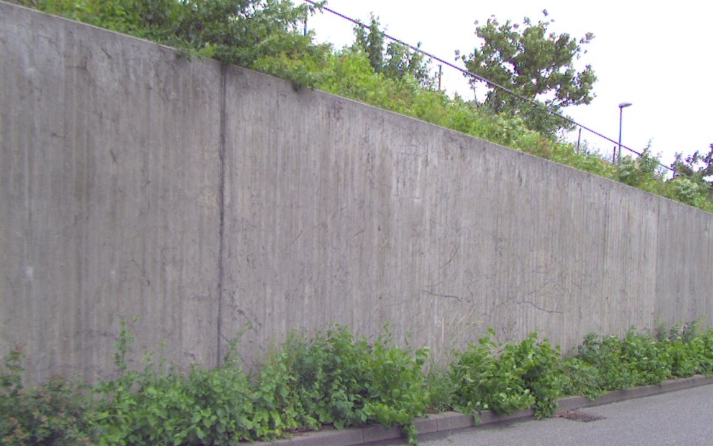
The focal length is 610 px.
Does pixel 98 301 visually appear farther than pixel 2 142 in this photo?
Yes

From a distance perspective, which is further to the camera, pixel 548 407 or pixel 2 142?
pixel 548 407

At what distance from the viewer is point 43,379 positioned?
179 inches

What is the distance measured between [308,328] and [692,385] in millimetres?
6315

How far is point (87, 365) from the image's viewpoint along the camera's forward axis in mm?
5595

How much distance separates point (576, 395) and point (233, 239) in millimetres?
4931

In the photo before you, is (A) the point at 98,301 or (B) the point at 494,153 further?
(B) the point at 494,153

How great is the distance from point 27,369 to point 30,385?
154mm

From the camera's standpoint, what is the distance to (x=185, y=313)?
6208 millimetres

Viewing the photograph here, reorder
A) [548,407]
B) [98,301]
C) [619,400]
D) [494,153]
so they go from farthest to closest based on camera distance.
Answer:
[494,153] > [619,400] > [548,407] > [98,301]

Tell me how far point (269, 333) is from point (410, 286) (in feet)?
8.89

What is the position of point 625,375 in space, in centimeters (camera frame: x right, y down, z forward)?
(388, 214, 908)

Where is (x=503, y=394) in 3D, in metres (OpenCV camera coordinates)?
(1.74, 1.97, 7.33)

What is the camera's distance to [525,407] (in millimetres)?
7365

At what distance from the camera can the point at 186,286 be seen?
6.22 m

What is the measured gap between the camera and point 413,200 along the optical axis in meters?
8.37

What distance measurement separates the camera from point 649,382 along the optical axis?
9.44 meters

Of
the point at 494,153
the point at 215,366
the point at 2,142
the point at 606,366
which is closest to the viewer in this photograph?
the point at 2,142

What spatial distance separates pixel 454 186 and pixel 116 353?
5338 mm

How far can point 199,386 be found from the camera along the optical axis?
5185mm

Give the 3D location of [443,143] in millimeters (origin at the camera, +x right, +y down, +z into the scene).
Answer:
(1198, -1063, 8858)

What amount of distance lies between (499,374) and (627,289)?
6392 mm

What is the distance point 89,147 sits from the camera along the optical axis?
568 centimetres
